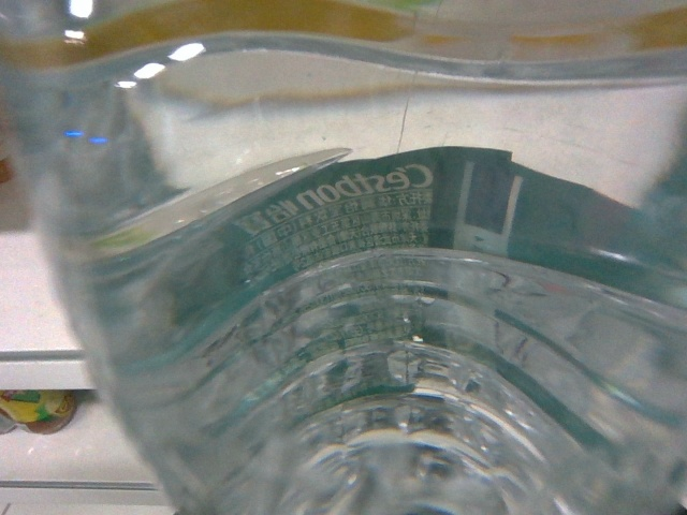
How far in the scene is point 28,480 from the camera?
1.785 ft

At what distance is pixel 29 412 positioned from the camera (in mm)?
537

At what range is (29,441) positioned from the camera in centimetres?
57.9

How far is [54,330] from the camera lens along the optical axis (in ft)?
1.08

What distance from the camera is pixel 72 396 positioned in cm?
59.5

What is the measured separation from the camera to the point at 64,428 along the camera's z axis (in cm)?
58.6

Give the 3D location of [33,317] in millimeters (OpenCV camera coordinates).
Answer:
(-254, 38, 342)

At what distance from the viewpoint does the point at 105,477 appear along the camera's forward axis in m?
0.54

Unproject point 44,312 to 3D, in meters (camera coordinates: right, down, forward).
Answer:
(-0.247, 0.035, 0.345)

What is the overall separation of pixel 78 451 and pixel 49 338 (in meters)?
0.33

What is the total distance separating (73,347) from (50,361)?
0.02m

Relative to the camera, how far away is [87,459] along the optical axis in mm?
553

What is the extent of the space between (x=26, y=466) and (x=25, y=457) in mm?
14

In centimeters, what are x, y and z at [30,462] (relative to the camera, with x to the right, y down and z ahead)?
(-41.8, 25.3, 55.9)

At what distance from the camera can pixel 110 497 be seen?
1.699 ft
